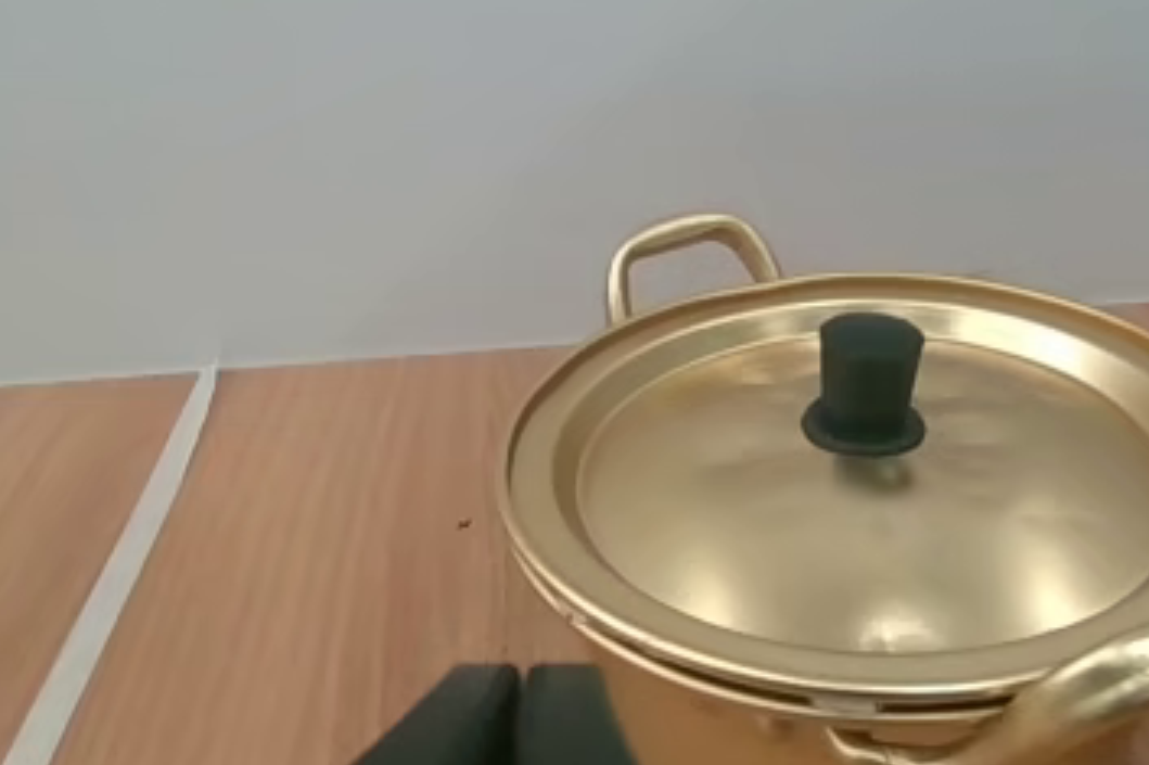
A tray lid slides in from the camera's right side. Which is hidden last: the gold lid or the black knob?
The black knob
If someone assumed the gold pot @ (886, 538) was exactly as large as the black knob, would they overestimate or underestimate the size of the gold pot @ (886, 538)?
Underestimate
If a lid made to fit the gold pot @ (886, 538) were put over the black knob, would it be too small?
No
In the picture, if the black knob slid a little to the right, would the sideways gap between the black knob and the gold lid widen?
No
